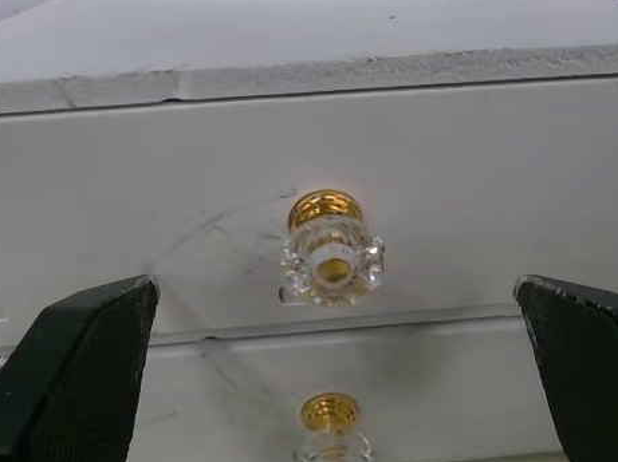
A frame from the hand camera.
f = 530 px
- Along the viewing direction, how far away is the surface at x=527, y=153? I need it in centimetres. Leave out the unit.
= 10.2
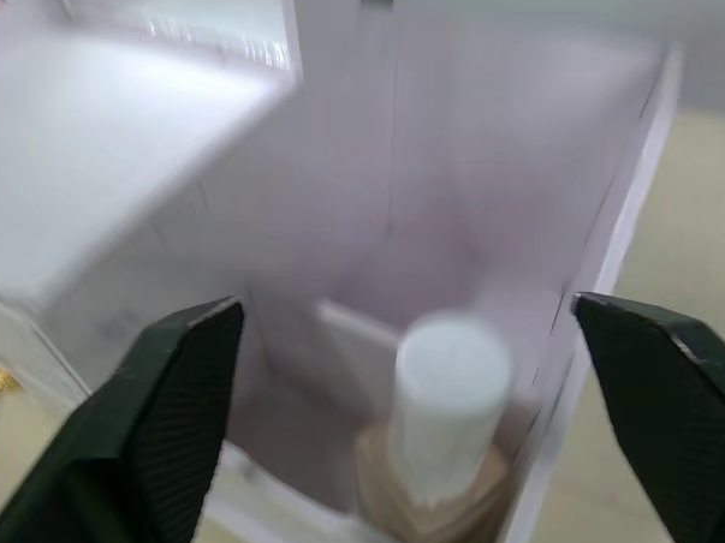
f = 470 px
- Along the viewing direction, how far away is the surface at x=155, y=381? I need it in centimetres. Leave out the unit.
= 6.4
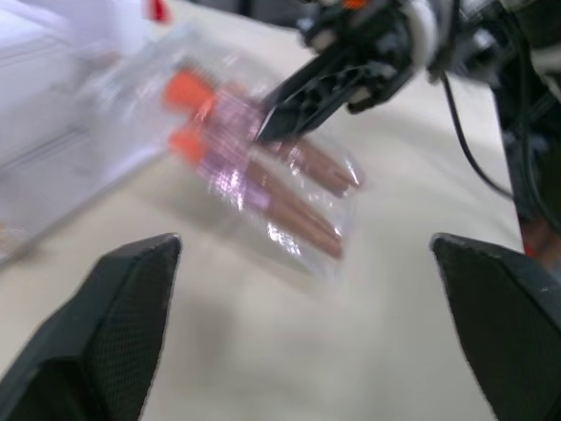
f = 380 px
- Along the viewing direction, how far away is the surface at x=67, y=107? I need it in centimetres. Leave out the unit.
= 21.6
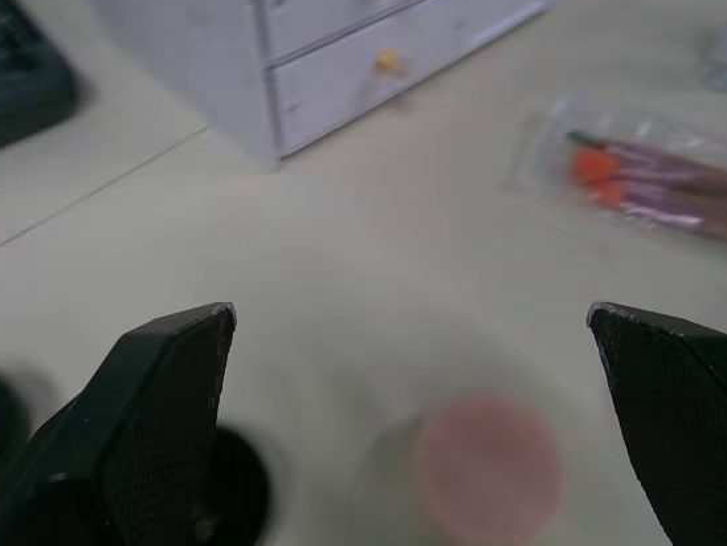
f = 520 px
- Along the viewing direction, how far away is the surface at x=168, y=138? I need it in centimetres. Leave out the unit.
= 32.9
